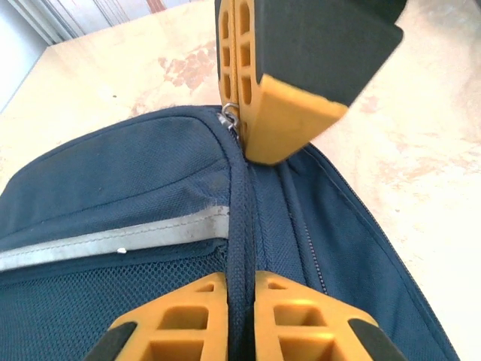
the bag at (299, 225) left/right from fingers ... right 0.028 meters
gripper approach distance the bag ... 0.045 meters
